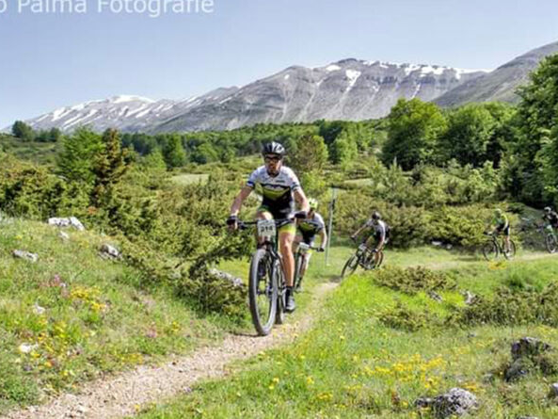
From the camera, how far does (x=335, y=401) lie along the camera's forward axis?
16.8 ft

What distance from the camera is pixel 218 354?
7.38 metres

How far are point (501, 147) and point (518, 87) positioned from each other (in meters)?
15.4

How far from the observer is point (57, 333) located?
6291 mm

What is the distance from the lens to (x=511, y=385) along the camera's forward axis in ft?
17.2

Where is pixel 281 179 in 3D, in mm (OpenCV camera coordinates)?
(47, -552, 8185)

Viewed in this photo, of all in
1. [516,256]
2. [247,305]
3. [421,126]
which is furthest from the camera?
[421,126]

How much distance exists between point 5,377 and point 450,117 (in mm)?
78314

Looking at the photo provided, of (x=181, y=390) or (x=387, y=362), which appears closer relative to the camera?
(x=181, y=390)

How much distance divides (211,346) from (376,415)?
383 centimetres

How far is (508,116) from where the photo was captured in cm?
7084

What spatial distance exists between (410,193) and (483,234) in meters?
12.2

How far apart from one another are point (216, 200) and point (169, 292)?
22940mm

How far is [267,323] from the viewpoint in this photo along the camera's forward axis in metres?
8.54

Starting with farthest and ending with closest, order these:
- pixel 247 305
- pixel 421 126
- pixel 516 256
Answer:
pixel 421 126
pixel 516 256
pixel 247 305

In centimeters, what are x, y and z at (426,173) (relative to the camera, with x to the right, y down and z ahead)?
(1468, -356, 4485)

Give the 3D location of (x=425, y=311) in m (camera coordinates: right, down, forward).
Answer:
(4.26, 2.96, 13.10)

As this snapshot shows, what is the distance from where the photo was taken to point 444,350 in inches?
327

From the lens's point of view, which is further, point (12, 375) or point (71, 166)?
point (71, 166)

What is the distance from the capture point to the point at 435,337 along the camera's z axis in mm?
10437

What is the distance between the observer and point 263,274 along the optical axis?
26.1 feet

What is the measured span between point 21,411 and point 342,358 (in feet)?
14.6

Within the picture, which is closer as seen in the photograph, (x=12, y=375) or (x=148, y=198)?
(x=12, y=375)
